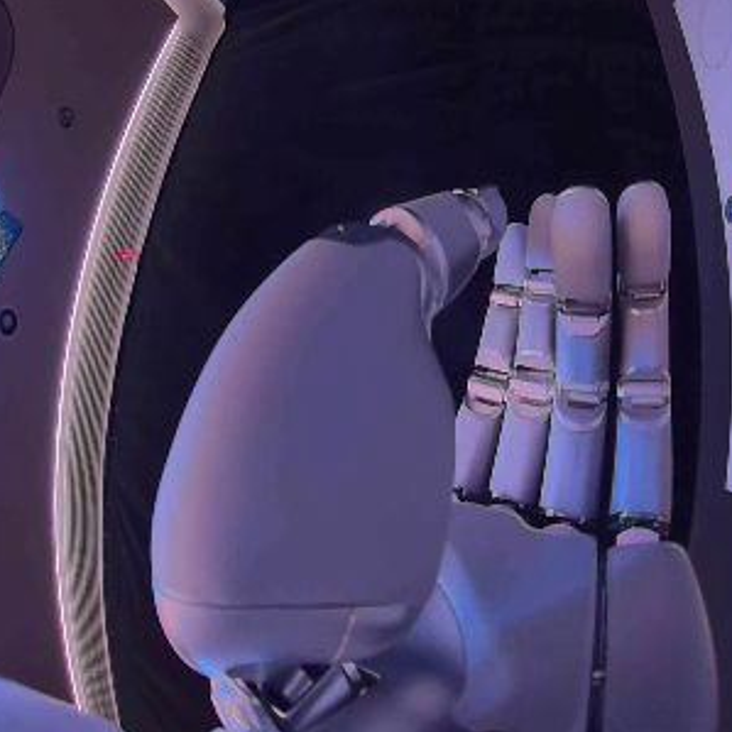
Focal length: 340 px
distant one of the point at (703,505), the point at (160,233) - The point at (160,233).
the point at (696,520) observed depth - 0.7 feet.
direct distance the point at (135,410)–the point at (412,165) - 4.8 feet.
the point at (221,40) distance from lens - 4.7 feet.
the point at (160,233) to the point at (696,520) dist - 6.2 feet.
